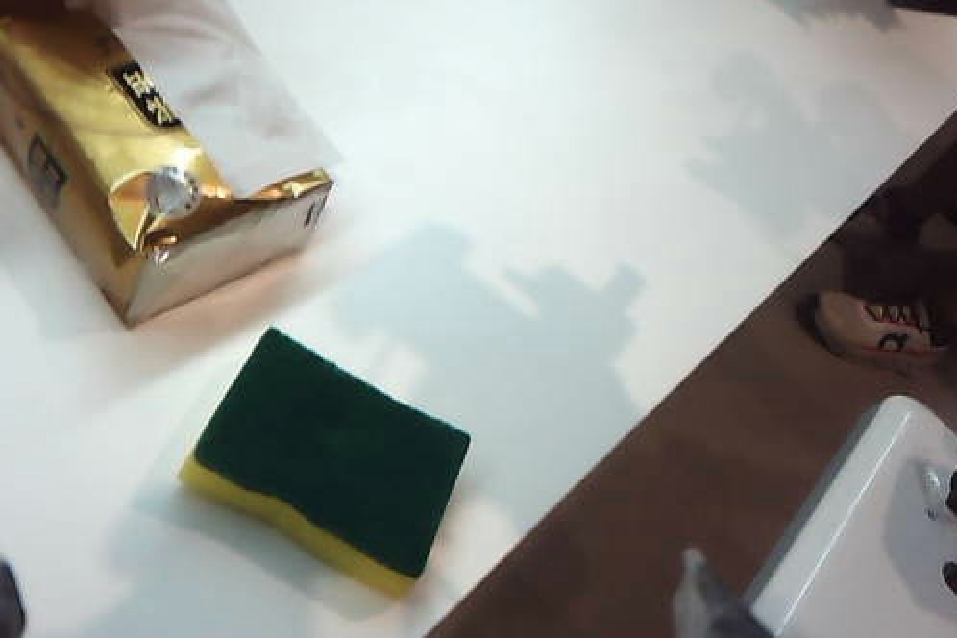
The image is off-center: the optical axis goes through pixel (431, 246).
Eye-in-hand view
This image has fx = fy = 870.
**Question:** The camera defines the axes x right, y down, z forward. What's the position of the sponge relative to it in cm?
**Answer:** (-5.1, 8.1, 35.2)

**Question:** Where is the tissue pack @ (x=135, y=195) located with respect to the camera? Answer as x, y, z in cm, with axes x right, y down, z forward.
**Answer:** (-12.0, -2.1, 35.3)

